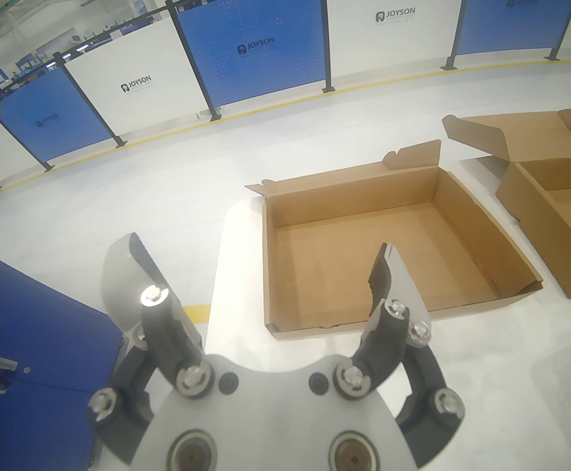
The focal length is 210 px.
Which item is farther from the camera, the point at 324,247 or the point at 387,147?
the point at 387,147

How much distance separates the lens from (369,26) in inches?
81.50

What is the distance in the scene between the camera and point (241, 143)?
2178 millimetres

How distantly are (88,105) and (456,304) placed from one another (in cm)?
382.5

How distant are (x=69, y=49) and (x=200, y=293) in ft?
10.284

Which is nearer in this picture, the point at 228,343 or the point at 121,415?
the point at 121,415

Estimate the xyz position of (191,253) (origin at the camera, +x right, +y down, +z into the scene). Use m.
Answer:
(-0.558, 0.113, 1.391)

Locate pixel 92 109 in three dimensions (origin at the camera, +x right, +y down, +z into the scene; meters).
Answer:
(-2.339, -1.606, 2.531)

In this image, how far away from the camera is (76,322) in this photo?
32.27 inches

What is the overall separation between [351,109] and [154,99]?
237.0cm

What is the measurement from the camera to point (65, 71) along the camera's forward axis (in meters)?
2.162

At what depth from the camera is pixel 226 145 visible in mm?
2232

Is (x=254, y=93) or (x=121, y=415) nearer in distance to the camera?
(x=121, y=415)

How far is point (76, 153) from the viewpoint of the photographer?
3036 mm

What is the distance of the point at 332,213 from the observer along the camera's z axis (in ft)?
1.324

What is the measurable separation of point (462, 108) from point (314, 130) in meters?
1.336

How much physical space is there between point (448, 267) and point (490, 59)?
383.8 centimetres

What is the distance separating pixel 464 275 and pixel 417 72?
3.262 m

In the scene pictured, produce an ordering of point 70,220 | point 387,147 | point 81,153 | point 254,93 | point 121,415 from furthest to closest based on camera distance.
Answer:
point 81,153
point 254,93
point 70,220
point 387,147
point 121,415

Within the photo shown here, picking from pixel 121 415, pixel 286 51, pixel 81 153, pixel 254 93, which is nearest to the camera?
pixel 121 415

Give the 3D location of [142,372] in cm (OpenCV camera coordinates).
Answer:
(-5.0, 5.1, 7.6)

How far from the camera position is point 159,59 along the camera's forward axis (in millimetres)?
2238

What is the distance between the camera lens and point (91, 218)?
6.221 feet
